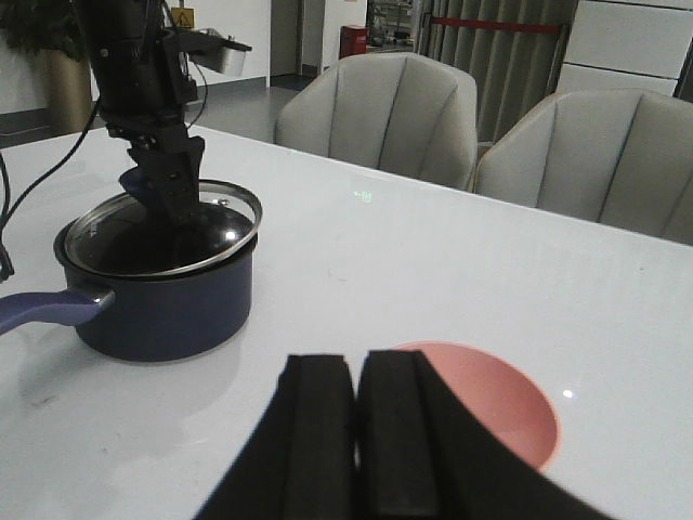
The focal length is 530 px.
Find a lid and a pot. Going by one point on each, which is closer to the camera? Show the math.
Lid: pixel (100, 232), depth ≈ 47.1 cm
Pot: pixel (157, 291), depth ≈ 41.6 cm
Comparison: 41.6 < 47.1
Closer: pot
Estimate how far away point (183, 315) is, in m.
0.436
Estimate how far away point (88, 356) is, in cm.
46.0
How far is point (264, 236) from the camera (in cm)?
69.7
